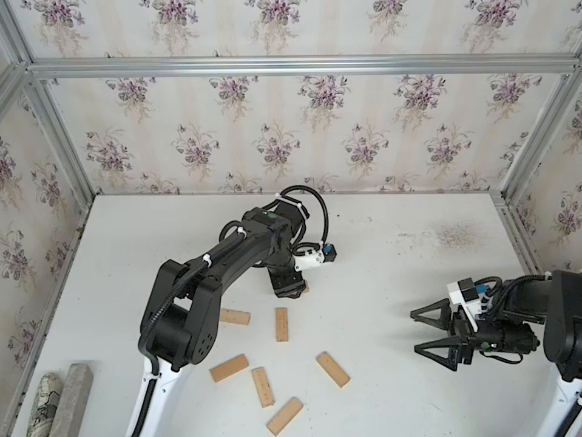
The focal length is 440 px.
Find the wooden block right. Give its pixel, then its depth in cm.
(331, 366), 91.3 cm
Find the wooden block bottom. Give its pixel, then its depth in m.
(278, 423), 0.837 m
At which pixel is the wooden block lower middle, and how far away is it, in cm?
(264, 392), 87.3 cm
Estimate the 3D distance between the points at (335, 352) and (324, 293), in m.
0.15
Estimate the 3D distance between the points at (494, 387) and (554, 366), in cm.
35.2
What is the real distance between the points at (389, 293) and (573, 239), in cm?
45.9
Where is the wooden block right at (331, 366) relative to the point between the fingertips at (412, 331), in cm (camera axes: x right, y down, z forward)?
-14.8, 8.7, 6.8
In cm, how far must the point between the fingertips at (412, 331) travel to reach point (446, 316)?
8.6
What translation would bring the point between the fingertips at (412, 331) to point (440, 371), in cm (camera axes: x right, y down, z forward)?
3.4, 6.1, -5.2
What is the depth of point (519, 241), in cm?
116.9
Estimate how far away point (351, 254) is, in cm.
110.1
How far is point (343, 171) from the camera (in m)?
1.22
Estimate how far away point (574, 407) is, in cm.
57.9
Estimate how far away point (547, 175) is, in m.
1.14
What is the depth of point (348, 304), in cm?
98.9
